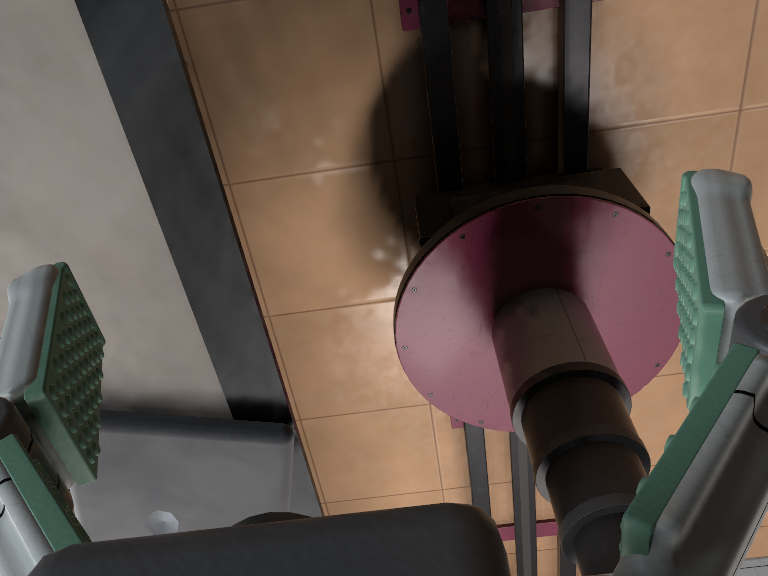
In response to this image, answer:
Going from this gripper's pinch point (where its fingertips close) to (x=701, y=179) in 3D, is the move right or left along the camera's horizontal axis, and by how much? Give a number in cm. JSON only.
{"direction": "right", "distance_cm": 6.8}

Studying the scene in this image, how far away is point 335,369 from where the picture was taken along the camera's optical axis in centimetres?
145.9

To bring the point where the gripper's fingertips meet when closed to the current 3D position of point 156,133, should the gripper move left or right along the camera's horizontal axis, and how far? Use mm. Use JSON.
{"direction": "left", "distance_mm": 116}

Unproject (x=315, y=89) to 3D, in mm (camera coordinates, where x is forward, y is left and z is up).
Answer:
(1114, 114, 330)

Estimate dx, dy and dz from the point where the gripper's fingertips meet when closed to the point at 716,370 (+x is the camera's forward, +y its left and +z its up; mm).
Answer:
(-62, -51, -18)

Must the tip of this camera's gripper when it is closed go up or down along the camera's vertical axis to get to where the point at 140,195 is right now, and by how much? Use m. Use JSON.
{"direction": "up", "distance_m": 0.045}

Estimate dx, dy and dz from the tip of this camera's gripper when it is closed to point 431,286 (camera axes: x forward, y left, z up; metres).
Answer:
(0.870, -0.076, -0.004)

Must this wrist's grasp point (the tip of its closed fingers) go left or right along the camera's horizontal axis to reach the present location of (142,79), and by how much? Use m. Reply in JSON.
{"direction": "left", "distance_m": 0.117}

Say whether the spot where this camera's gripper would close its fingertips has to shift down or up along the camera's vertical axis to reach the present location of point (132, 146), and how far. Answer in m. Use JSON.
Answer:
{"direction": "up", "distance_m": 0.068}

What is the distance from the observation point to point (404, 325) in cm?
106.9

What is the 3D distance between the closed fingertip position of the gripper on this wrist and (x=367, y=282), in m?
1.176

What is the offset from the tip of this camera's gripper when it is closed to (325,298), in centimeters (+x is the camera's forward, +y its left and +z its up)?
(119.5, 11.5, -2.8)

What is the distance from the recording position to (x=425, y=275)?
1016mm

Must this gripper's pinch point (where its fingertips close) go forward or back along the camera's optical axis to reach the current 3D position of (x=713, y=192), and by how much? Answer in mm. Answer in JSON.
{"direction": "back", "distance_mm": 24}

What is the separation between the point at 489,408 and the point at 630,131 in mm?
542

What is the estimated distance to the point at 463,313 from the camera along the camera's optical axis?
105.8 centimetres

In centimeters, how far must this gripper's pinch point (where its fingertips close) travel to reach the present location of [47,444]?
7.7

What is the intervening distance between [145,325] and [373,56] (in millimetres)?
786

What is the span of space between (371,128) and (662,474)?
111.4 cm

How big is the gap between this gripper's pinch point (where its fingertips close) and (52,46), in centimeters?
25.6
